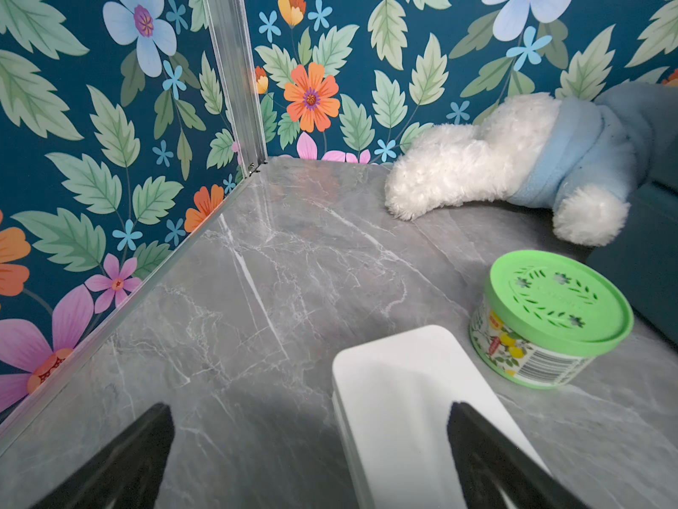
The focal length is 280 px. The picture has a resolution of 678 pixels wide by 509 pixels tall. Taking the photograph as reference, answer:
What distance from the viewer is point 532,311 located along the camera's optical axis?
17.0 centimetres

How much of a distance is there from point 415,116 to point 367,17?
5.18 inches

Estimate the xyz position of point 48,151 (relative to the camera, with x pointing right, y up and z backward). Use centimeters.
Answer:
(-25.0, 8.4, -22.3)

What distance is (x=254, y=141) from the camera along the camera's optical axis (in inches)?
19.02

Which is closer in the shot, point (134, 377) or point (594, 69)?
point (134, 377)

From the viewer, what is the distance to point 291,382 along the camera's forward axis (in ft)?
0.634

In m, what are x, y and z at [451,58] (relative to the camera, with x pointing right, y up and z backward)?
(0.141, 0.232, -0.373)

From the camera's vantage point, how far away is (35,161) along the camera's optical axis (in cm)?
21.5

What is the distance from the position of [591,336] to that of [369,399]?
12.4 cm

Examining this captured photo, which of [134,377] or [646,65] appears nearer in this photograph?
[134,377]

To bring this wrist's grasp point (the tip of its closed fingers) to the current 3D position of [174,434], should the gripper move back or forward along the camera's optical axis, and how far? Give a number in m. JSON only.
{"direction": "back", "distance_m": 0.022}

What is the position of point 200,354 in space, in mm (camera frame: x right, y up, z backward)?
(-107, -72, -210)

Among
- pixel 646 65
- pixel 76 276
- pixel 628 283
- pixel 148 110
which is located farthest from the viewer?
pixel 646 65

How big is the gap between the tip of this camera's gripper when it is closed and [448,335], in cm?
9.2

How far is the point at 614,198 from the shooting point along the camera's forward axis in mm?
226

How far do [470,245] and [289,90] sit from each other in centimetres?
35.1

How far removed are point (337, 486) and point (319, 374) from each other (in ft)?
0.201

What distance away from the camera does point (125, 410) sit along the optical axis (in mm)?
181

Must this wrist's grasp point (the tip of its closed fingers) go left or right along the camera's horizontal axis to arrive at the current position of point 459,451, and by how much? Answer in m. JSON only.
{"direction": "right", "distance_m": 0.046}

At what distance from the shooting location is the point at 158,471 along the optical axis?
0.223ft

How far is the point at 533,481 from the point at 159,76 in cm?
43.3

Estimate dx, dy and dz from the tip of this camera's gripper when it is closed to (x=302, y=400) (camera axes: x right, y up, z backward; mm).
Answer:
(-17, -39, -90)

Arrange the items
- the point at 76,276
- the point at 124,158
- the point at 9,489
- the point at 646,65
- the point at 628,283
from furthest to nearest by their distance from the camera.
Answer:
1. the point at 646,65
2. the point at 124,158
3. the point at 76,276
4. the point at 628,283
5. the point at 9,489

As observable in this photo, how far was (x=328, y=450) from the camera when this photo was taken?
0.538 feet

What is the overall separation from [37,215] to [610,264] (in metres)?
0.474

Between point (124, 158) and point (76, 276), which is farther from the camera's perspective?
point (124, 158)

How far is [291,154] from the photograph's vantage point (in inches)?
19.48
